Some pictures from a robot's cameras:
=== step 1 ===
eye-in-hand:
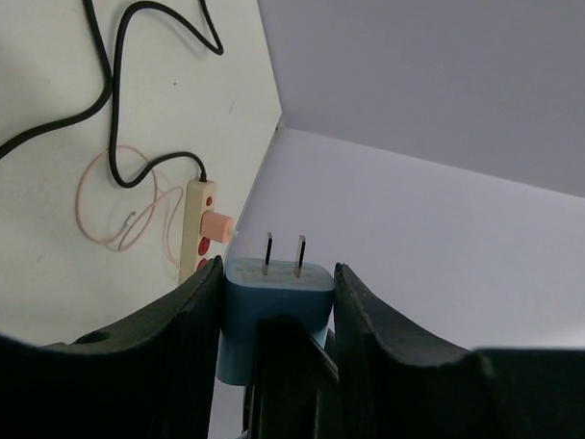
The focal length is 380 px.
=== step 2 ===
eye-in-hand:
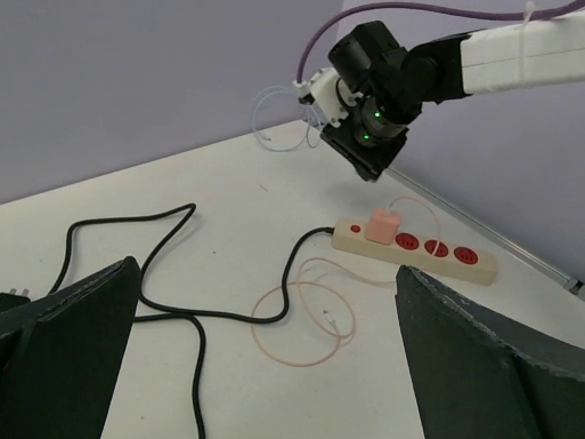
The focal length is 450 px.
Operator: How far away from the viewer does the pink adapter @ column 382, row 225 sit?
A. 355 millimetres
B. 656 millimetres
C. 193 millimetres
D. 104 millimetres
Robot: B
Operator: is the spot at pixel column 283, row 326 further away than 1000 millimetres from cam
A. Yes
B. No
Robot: B
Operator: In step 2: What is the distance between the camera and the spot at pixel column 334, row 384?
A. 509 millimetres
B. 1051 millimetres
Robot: A
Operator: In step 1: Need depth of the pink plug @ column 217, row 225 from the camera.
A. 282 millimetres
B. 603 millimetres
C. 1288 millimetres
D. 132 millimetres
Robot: B
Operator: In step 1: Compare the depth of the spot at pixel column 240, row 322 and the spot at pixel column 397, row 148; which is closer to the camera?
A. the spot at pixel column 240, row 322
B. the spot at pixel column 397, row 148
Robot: A
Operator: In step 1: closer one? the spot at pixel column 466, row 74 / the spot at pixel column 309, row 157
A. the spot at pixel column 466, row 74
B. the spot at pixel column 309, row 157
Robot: A
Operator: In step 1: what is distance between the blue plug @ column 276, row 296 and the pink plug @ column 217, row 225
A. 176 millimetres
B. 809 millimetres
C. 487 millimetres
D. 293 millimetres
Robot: C
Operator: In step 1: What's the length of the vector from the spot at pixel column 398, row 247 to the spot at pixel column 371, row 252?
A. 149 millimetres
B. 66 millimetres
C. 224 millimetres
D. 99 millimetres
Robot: B
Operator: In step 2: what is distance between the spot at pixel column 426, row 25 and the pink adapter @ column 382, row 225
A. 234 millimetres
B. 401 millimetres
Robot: B
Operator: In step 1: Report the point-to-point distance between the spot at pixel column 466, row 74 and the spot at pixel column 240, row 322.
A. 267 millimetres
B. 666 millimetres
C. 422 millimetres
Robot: B
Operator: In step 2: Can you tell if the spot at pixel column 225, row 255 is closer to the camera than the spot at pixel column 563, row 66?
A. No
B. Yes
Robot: A
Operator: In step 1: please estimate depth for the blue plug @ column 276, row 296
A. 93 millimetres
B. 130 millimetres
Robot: B
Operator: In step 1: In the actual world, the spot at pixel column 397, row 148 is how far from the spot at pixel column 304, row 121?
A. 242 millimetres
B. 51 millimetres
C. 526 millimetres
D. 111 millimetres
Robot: A
